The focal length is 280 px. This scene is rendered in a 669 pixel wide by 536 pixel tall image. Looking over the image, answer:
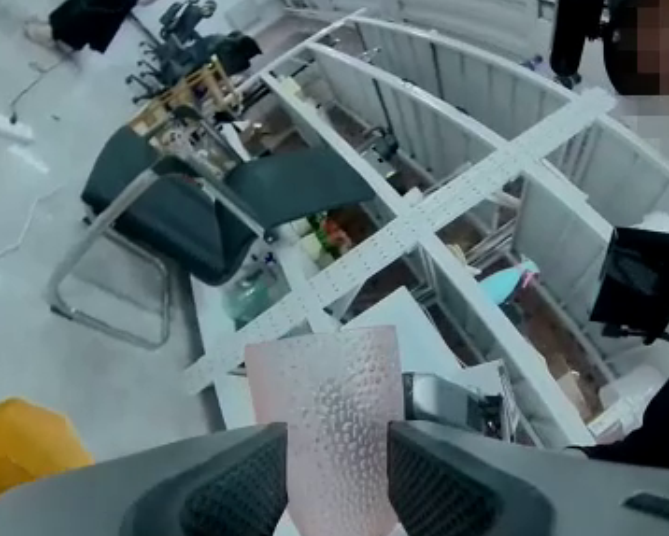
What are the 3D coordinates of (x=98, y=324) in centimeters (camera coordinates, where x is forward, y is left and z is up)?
(73.9, 75.8, -17.0)

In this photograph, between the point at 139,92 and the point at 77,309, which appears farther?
the point at 139,92

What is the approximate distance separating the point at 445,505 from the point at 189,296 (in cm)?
148.3

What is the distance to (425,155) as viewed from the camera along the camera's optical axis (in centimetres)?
158.3

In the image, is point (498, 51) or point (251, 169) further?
point (498, 51)

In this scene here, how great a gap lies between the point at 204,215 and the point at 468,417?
1.026 metres

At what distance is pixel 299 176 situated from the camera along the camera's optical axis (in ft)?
3.185

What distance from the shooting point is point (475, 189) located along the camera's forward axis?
0.838m

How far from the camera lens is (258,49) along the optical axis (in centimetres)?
224.0

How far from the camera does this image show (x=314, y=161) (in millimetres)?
1065

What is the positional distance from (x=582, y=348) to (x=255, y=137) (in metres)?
2.086

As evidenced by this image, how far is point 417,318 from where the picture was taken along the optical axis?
0.793m

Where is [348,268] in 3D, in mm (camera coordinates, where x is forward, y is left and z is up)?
(899, -45, 0)

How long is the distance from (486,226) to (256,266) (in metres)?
1.166

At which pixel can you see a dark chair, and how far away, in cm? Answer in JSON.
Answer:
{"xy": [157, 230], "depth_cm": 66.2}

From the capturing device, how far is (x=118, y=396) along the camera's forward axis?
67.8cm

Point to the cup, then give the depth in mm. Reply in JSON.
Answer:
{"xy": [335, 426], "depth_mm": 111}

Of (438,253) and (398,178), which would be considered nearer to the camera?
(438,253)

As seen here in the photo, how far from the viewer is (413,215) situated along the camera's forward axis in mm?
883
